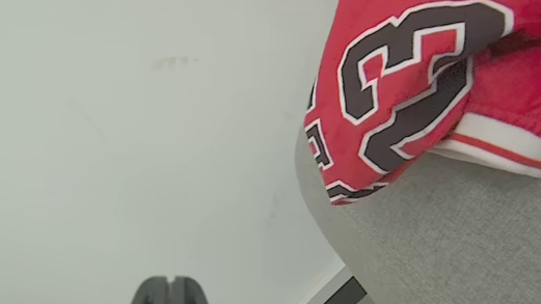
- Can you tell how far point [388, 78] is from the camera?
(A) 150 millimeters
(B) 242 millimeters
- B
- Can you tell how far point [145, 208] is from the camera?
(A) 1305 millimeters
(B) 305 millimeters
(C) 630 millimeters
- C
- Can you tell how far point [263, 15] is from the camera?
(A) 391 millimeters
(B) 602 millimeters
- B
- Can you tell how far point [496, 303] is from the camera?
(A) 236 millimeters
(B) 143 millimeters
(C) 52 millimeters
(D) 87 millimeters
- A
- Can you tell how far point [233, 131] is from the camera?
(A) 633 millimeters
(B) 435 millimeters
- A
